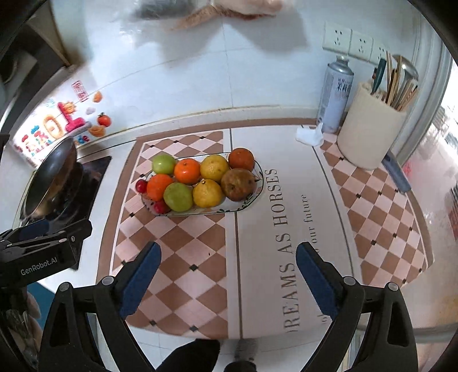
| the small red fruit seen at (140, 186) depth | 35.9 centimeters |
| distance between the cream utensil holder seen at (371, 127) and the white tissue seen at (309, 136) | 18.8 centimeters |
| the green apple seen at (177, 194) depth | 32.2 centimeters |
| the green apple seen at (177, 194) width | 5.6 centimeters |
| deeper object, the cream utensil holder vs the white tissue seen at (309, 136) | the white tissue |
